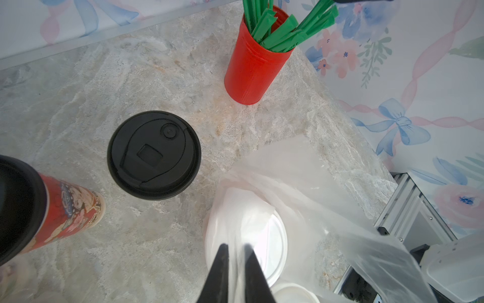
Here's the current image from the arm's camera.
In this picture, the red printed cup located at (49, 208) is left of the gripper or right? Reply in plain English.
Left for the red printed cup located at (49, 208).

The black-lidded cup located at (153, 148), left or right of the fingertips, and how much? Reply in plain English.
Close to 82 millimeters to the left.

What's the distance between the gripper's fingertips and the green straw located at (273, 40)? Reply in plain English.
It measures 287 millimeters.

Please estimate how far the black-lidded cup located at (153, 148) lies ahead of the gripper tips along its pointing axis. Reply in plain English.
Around 87 millimeters forward.

